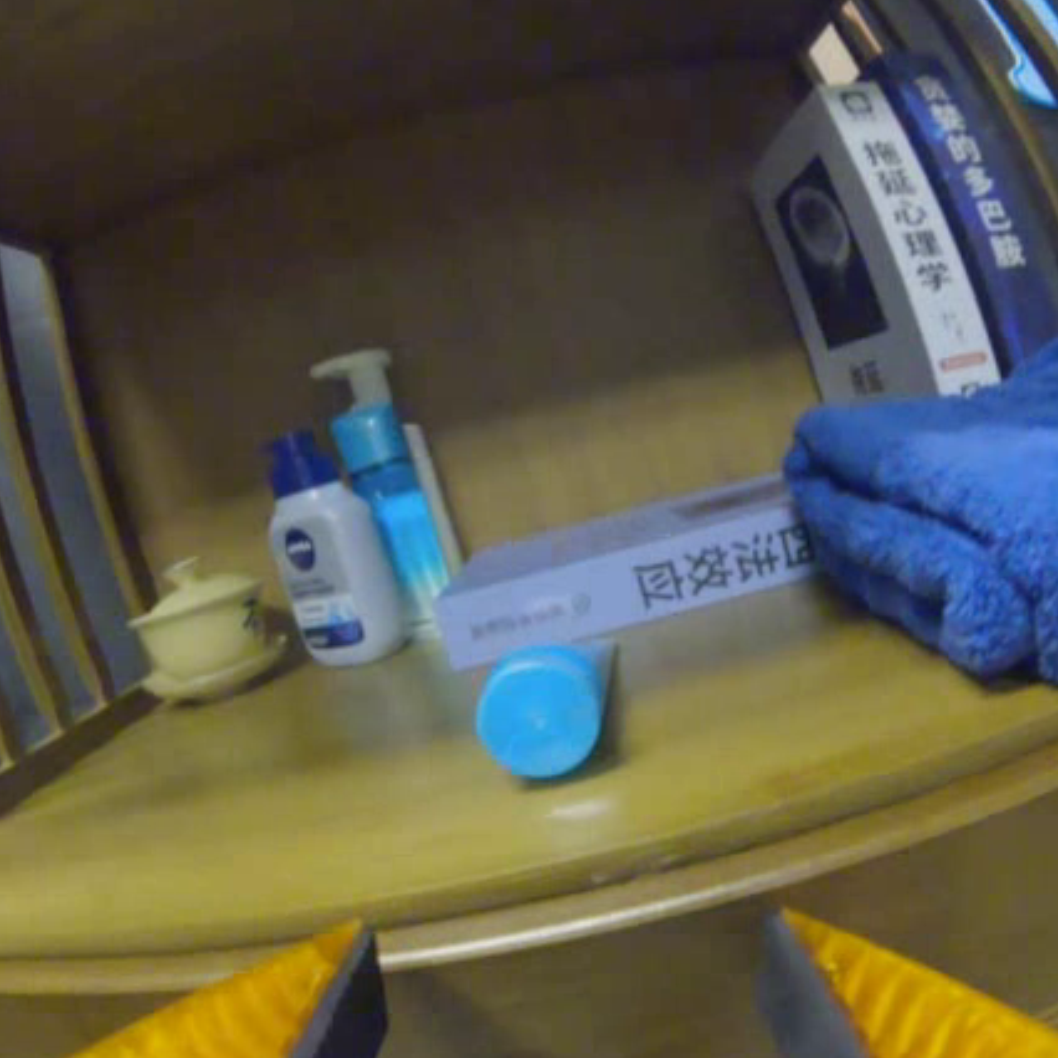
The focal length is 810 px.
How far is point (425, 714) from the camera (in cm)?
28.6
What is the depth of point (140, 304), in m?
0.44
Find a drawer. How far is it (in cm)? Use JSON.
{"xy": [949, 942], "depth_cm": 14.8}
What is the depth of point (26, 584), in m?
0.37
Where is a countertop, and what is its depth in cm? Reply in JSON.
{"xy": [353, 795], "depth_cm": 22.0}
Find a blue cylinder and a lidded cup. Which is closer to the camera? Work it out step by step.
Blue cylinder: pixel (547, 709), depth ~ 18.9 cm
Lidded cup: pixel (204, 624), depth ~ 40.0 cm
Comparison: 18.9 < 40.0
Closer: blue cylinder
